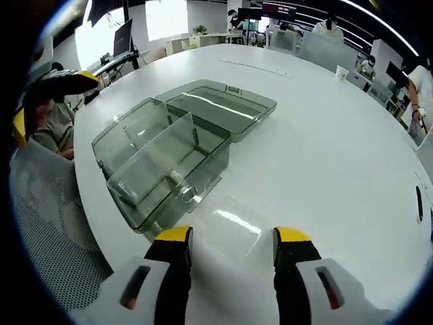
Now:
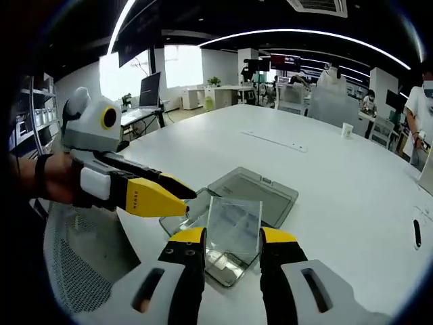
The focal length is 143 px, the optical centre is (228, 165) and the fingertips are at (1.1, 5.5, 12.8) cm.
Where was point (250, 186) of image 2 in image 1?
[213, 97]
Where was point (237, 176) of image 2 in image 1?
[200, 89]
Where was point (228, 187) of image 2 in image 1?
[184, 98]
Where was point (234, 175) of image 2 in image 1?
[196, 88]
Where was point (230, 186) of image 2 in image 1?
[187, 97]
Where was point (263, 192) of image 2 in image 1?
[229, 104]
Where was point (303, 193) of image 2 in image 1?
[284, 110]
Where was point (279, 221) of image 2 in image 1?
[247, 129]
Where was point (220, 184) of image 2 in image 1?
[174, 96]
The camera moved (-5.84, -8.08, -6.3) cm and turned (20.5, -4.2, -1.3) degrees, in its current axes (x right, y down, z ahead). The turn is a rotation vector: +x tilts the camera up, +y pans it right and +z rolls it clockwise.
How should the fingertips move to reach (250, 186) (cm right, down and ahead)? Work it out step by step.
In image 1: (213, 97)
Lens distortion: too large to triangulate
Depth by eye ~ 32.6 cm
Right of the camera ~ 5.2 cm
Down from the camera ~ 4.9 cm
From the fingertips = (right, down, depth) - fingertips = (5.2, 4.9, 32.6) - (1.1, 5.5, 12.8) = (4.1, -0.6, 19.8) cm
Between the fingers? no
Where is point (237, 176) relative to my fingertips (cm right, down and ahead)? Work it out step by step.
In image 1: (200, 89)
Lens distortion: too large to triangulate
Depth by eye ~ 35.4 cm
Right of the camera = (x - centre x) * depth / focal length = (237 - 228) * 35.4 / 143 = 2.2 cm
Down from the camera = (y - centre y) * depth / focal length = (176 - 165) * 35.4 / 143 = 2.7 cm
From the fingertips = (right, down, depth) - fingertips = (2.2, 2.7, 35.4) - (1.1, 5.5, 12.8) = (1.1, -2.8, 22.6) cm
Between the fingers? no
